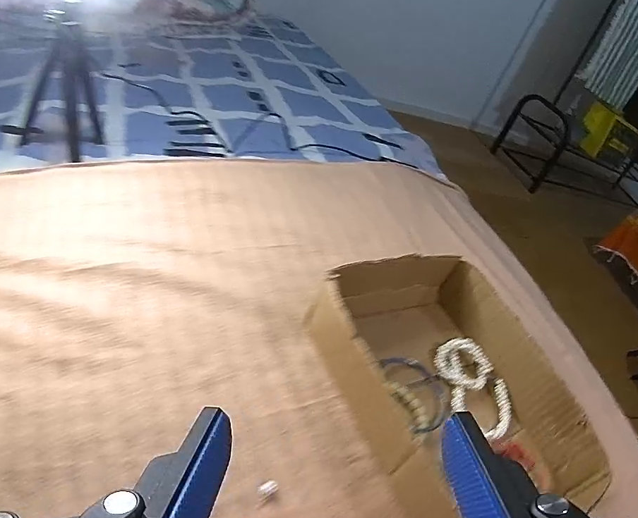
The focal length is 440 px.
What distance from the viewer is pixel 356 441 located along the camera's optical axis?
12.01 inches

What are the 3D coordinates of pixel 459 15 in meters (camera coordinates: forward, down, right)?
(1.637, -1.089, 0.597)

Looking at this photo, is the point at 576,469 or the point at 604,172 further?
the point at 604,172

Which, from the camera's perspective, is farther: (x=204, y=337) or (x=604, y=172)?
(x=604, y=172)

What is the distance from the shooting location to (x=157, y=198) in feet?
1.430

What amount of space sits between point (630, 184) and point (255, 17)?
2.911 meters

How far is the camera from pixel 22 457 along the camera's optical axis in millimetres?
214

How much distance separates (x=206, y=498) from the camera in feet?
0.286

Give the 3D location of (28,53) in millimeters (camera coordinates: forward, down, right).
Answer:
(673, -436, -586)

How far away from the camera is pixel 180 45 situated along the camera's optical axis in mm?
871

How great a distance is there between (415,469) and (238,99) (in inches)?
26.15

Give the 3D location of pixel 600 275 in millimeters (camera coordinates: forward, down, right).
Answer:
(1463, 38, 1099)

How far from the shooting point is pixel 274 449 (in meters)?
0.282

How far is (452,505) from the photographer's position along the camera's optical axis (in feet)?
0.725

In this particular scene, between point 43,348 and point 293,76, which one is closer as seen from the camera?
point 43,348

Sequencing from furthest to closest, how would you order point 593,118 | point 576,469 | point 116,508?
point 593,118 > point 576,469 > point 116,508

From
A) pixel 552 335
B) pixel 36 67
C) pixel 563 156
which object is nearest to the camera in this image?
pixel 552 335

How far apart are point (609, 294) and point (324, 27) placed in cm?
148.2

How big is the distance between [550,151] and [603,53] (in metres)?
0.893

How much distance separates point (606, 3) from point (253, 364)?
8.600ft

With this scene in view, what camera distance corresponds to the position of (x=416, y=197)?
1.992 ft

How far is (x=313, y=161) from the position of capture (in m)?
0.591

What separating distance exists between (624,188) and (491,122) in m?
1.504
